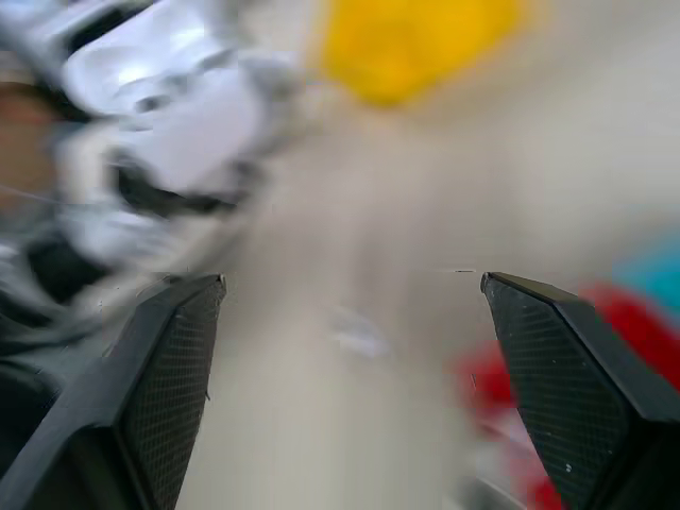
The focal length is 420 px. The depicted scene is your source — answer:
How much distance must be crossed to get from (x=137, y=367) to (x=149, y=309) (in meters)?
0.016

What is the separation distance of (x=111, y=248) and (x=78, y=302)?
2.20 inches

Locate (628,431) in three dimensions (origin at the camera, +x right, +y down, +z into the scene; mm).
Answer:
(40, 24, 56)

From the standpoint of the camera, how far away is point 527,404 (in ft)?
0.268

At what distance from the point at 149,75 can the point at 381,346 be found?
0.178 m

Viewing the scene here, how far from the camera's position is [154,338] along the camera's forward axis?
66mm

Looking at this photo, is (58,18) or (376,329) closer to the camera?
(58,18)

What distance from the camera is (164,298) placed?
0.257 ft

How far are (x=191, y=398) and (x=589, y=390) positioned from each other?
0.217 ft

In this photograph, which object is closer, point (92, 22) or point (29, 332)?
point (92, 22)

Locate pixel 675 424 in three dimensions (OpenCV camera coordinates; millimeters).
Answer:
(44, 22, 53)

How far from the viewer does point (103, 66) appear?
6.90 inches

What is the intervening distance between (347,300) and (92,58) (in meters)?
0.183

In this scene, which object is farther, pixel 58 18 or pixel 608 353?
pixel 58 18

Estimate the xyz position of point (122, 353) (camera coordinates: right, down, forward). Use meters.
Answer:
(-0.032, 0.015, 0.063)

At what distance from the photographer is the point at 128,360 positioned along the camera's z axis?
62 millimetres

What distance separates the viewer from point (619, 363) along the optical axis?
0.202ft

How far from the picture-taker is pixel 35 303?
11.47 inches

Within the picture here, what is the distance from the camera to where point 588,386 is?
0.063 m

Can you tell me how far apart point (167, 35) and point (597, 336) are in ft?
0.645

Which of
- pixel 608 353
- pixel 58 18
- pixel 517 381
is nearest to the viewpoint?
pixel 608 353

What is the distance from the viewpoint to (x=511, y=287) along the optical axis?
0.090 metres

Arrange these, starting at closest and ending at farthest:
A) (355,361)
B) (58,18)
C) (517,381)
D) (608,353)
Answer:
(608,353)
(517,381)
(58,18)
(355,361)
